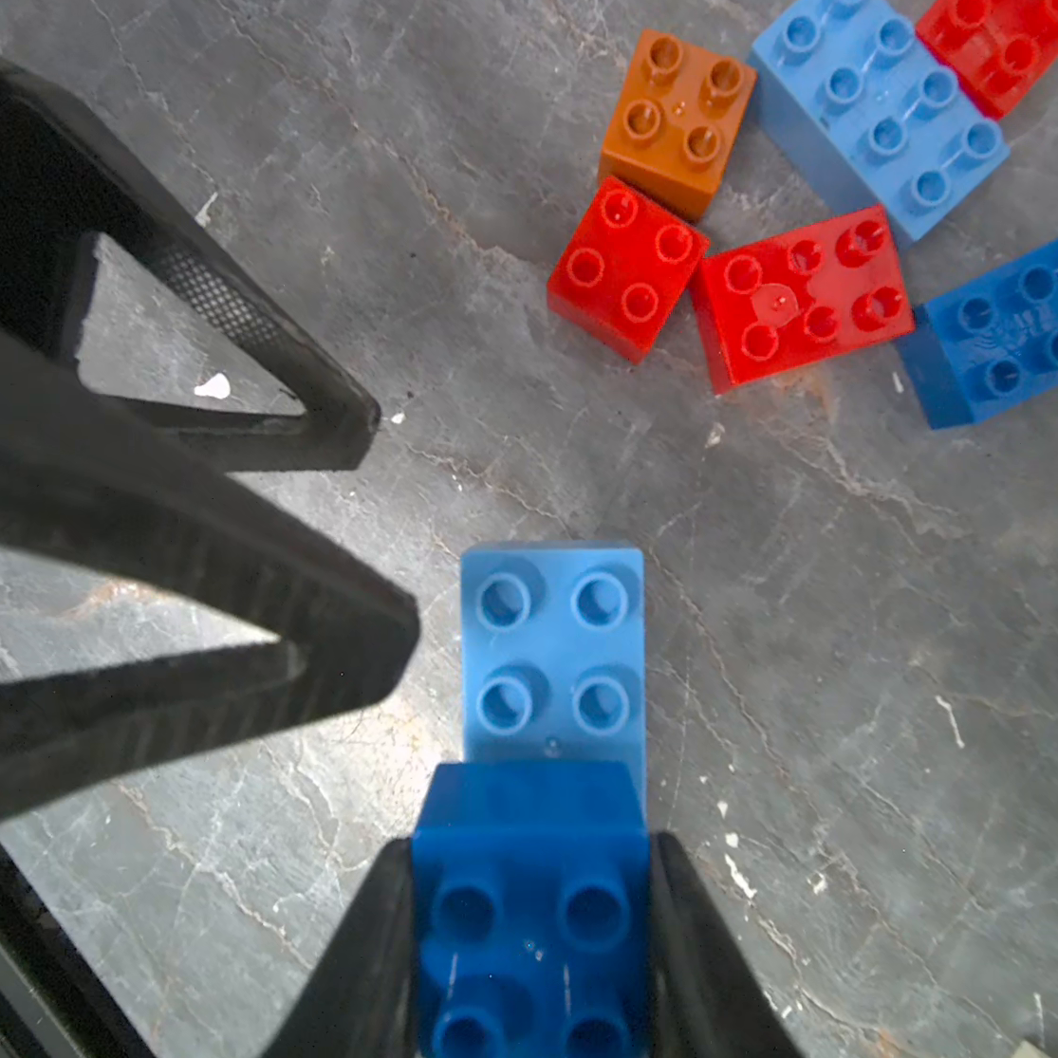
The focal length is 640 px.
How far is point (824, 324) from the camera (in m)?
0.163
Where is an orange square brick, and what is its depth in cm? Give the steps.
Location: (681, 106)
Opposite edges: (617, 106), (732, 146)
Apparent size = √((732 − 617)² + (146 − 106)²) = 122 px
True size ≈ 3.1 cm
Depth = focal length × true size / apparent size = 640 × 3.1 / 122 = 16.3 cm
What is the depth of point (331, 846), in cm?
19.1
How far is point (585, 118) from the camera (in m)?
0.184
